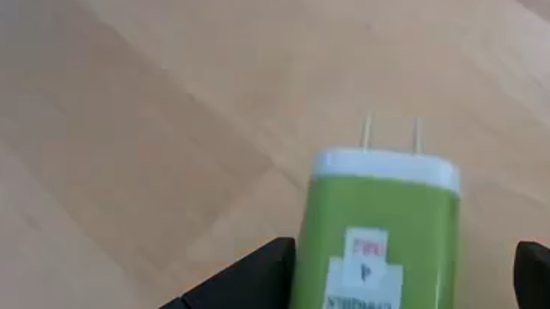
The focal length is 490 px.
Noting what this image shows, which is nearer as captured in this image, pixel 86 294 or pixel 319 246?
pixel 319 246

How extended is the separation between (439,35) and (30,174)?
0.126 metres

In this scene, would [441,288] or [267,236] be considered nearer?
[441,288]

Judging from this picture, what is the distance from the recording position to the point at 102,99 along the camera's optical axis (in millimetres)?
157

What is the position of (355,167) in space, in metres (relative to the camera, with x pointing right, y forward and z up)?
(0.016, 0.096, -0.003)

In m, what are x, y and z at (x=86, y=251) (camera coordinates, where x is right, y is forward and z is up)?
(-0.048, 0.134, -0.025)

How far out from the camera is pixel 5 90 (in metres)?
0.165

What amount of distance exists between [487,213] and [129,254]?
9.3 centimetres

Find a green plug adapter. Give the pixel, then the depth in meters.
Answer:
(378, 258), 0.087 meters

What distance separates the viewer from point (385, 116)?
0.137m

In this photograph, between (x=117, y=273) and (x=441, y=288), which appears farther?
(x=117, y=273)

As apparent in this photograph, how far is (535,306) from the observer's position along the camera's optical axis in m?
0.086

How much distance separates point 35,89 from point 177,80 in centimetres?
4.4

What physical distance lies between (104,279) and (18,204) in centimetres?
3.5

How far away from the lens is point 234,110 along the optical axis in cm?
14.7

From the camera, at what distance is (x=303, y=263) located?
9.1 centimetres

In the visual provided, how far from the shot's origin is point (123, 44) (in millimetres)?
166

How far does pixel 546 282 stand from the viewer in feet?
0.267
